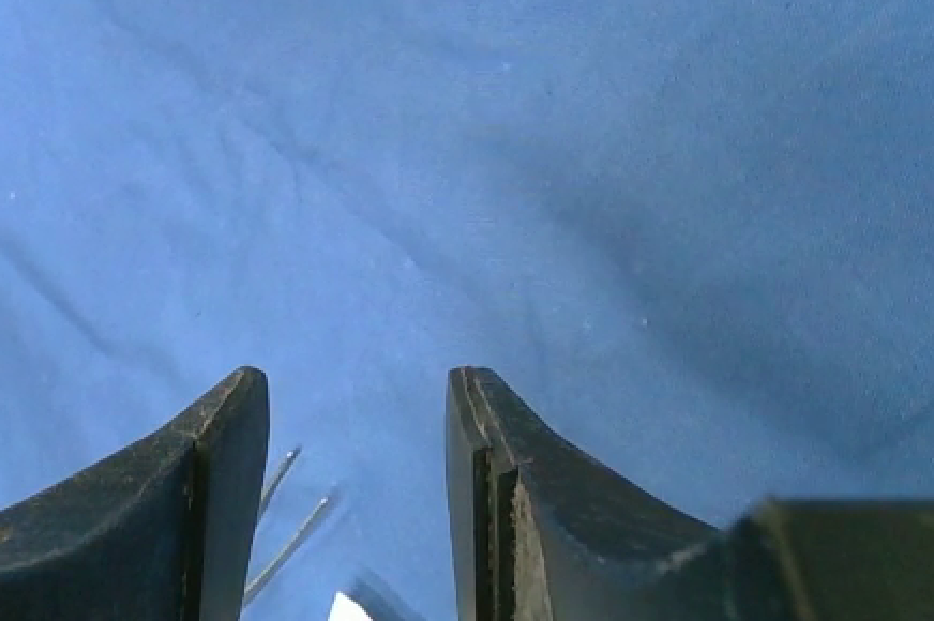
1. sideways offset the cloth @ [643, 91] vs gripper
Right 6.9 cm.
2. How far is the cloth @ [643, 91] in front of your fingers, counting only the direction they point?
8.3 cm.
